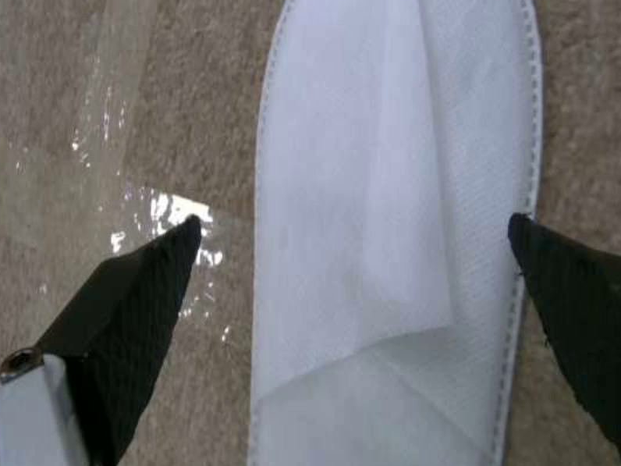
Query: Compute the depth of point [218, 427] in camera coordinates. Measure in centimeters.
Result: Around 15.6 cm.
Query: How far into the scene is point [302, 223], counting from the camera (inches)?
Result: Around 5.8 in.
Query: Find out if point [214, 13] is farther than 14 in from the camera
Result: No.
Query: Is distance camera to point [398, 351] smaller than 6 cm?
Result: No.
